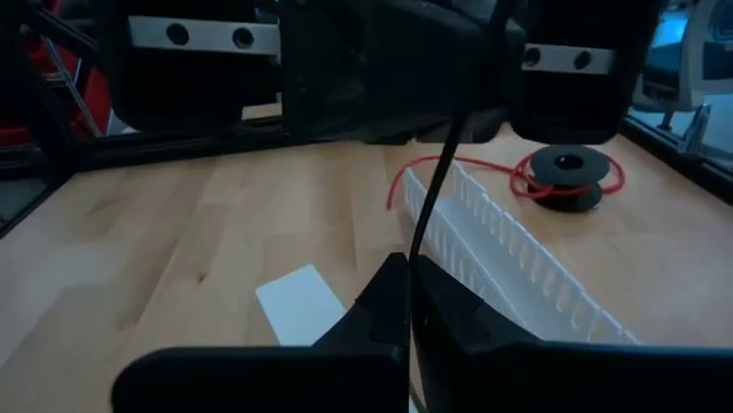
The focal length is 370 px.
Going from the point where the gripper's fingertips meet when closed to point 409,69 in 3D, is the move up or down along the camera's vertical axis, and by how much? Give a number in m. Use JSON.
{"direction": "up", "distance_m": 0.051}

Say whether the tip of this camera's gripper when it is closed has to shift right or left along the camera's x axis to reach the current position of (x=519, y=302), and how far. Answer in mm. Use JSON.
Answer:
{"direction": "right", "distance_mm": 100}

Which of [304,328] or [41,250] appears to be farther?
[41,250]

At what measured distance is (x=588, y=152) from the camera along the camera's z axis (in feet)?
1.173

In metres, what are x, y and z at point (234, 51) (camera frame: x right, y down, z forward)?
(-0.045, -0.053, 0.124)

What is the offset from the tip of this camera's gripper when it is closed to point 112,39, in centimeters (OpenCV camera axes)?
(-8.7, -6.9, 0.1)

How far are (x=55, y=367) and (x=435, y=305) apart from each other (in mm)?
316

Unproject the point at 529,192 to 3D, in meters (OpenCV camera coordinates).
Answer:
(0.165, -0.017, 0.379)

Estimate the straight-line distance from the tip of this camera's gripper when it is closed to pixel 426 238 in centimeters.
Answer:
22.5

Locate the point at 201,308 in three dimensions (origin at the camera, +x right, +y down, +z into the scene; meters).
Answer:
(-0.133, 0.079, 0.295)

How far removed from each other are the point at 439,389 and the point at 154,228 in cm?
39.8

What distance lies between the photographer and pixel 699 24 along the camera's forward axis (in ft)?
4.142

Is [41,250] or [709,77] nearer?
[41,250]

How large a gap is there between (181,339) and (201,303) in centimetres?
3.4

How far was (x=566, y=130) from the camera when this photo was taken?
0.492 feet

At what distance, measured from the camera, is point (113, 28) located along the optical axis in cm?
10.9

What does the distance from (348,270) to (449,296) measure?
243 millimetres

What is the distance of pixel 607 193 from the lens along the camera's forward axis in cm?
36.8

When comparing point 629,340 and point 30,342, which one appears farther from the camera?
point 30,342

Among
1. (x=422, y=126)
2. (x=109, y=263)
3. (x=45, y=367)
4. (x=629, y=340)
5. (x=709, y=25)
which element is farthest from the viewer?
(x=709, y=25)

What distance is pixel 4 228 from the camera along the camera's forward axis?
0.405 m

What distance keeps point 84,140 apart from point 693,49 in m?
1.786

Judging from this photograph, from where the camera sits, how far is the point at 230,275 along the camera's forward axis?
323 millimetres

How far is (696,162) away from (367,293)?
44.3 centimetres

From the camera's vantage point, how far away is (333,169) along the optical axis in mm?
459

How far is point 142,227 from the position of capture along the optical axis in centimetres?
39.3

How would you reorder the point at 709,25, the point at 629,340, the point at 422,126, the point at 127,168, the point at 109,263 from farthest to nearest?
the point at 709,25
the point at 127,168
the point at 109,263
the point at 629,340
the point at 422,126
